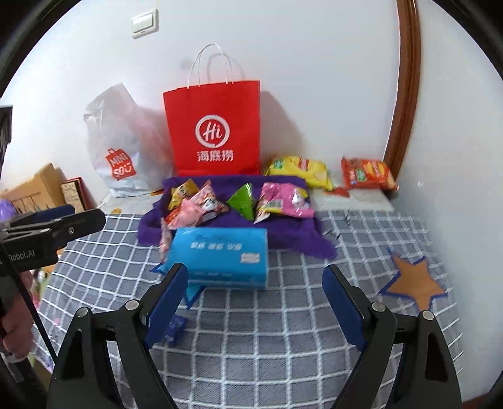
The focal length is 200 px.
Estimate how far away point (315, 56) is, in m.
0.38
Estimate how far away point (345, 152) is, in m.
0.57
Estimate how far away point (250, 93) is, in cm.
36.3
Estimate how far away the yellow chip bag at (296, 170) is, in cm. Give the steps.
Real size ≈ 16.5 cm
Edge pixels: (270, 164), (328, 177)
Size in the image = √((328 - 270)² + (177 - 164)²) = 59 px
Depth = focal length × real size / size in the image = 200 × 16.5 / 59 = 55.9 cm
